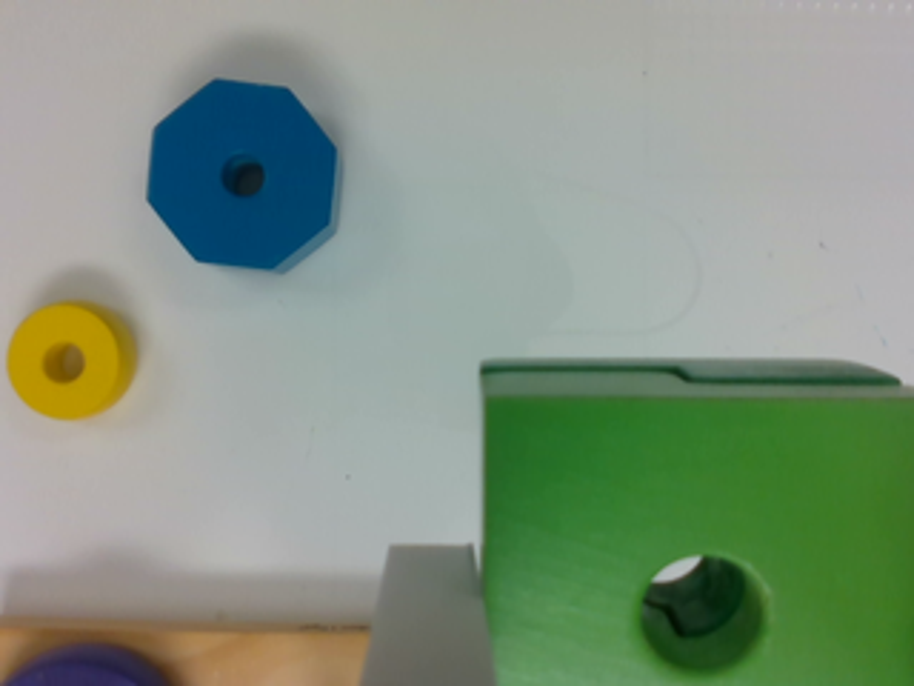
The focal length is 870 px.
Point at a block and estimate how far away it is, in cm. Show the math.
Position in the image: (244, 164)
Edges: (149, 164), (334, 184)
Apparent size = sqrt((334 - 149)**2 + (184 - 164)**2) = 186 px
Physical size ~ 7.0 cm
Distance from the camera = focal length * physical size / apparent size = 870 * 7.0 / 186 = 32.7 cm
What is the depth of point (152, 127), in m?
0.362
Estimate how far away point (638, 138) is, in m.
0.369
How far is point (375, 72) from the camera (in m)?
0.365
